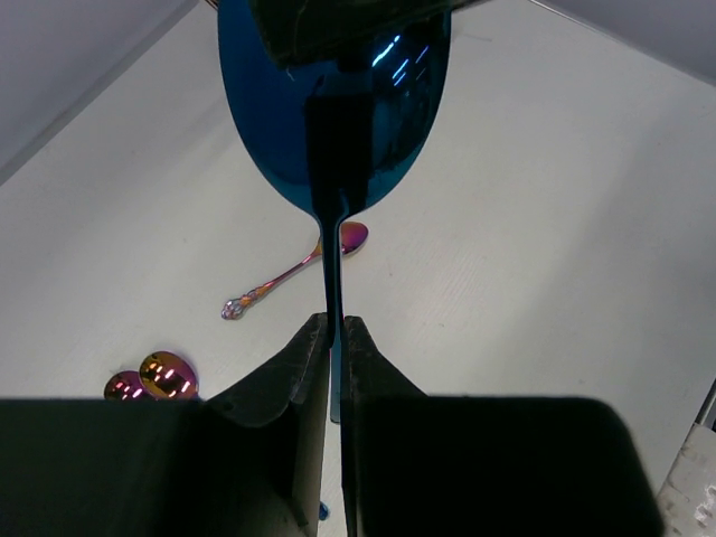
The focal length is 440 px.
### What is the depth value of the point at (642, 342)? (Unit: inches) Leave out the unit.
15.6

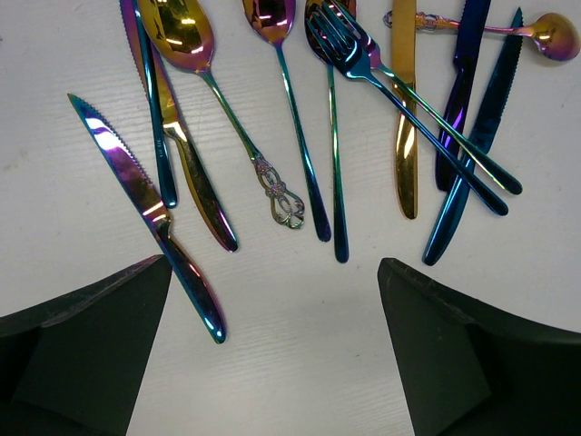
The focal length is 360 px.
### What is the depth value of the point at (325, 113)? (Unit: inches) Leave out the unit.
10.7

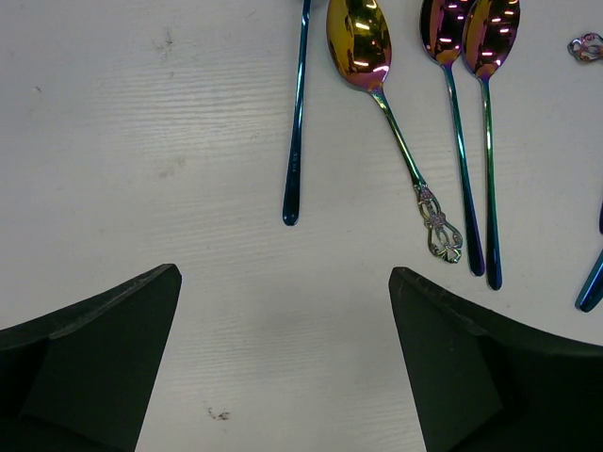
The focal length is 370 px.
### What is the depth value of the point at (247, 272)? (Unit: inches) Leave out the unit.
10.6

